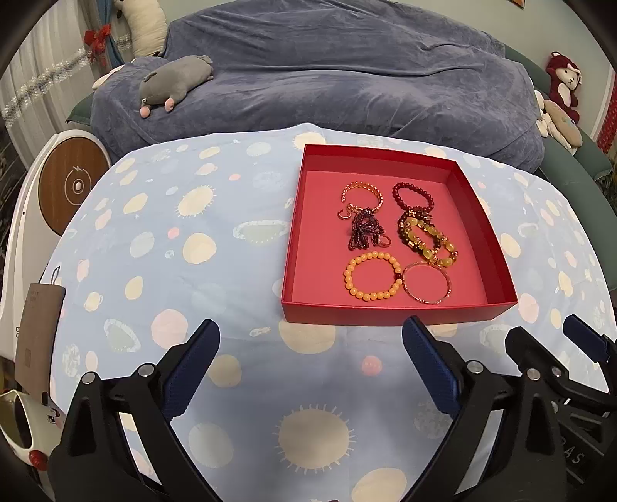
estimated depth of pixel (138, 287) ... 9.6 inches
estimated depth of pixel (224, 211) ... 12.3 inches
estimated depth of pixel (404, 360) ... 7.8 inches
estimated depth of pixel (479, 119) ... 27.5 inches
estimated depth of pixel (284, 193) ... 13.0 inches
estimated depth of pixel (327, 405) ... 7.0 inches
